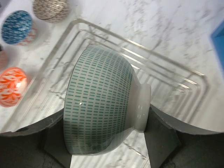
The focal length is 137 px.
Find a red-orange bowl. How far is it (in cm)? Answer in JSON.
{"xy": [12, 86], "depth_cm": 42.3}
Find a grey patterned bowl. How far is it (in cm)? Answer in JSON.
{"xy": [50, 8], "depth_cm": 45.7}
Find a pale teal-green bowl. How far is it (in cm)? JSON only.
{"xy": [101, 105], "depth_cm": 9.5}
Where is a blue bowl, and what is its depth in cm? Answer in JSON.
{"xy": [15, 27], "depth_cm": 46.4}
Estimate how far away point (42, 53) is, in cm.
45.1
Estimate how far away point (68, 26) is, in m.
0.440
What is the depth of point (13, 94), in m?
0.412
